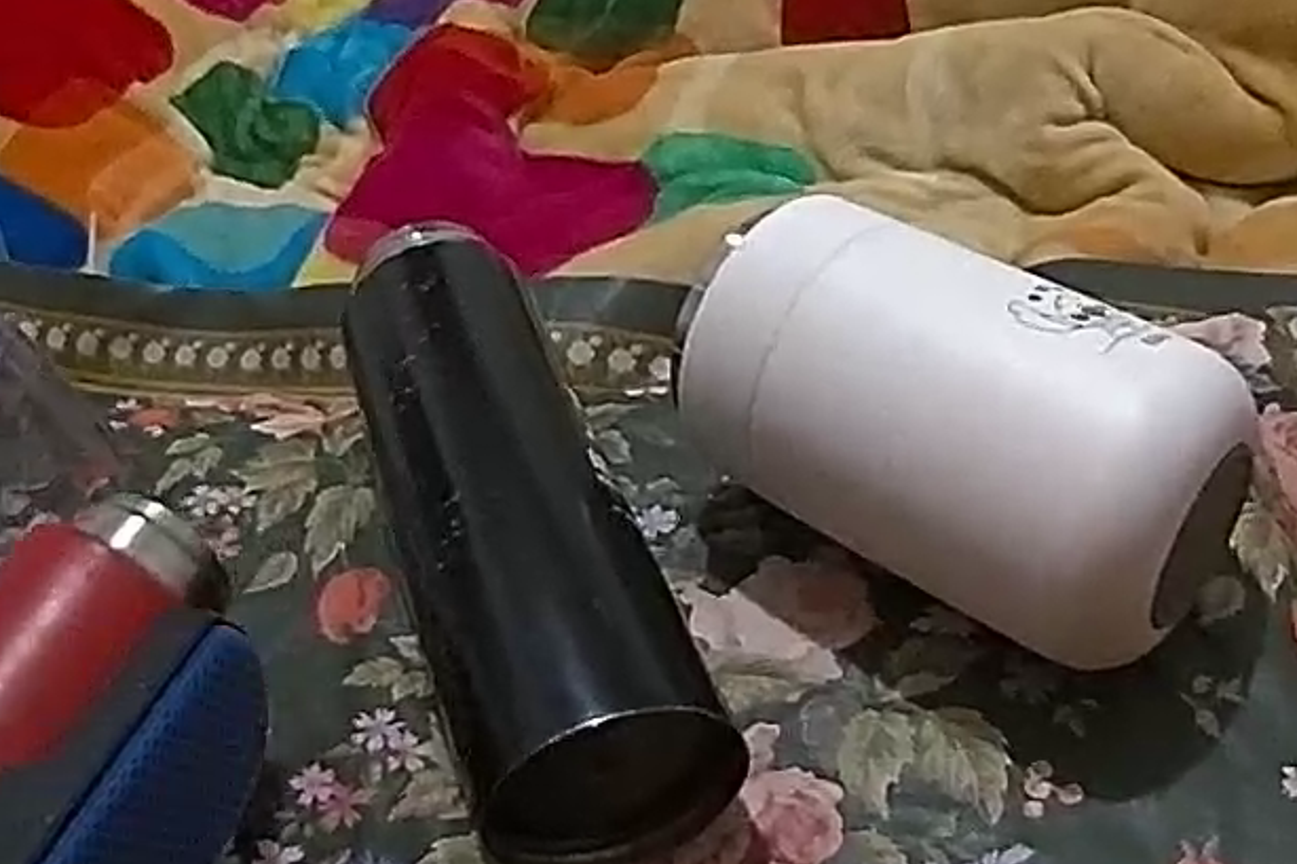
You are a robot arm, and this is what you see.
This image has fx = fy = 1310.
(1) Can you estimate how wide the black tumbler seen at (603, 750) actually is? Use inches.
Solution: ~2.2 in
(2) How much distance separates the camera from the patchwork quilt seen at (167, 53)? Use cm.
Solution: ~78.4 cm
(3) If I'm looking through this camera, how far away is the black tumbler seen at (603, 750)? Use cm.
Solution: ~26.2 cm
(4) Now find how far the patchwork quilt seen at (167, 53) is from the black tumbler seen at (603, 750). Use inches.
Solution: ~27.0 in
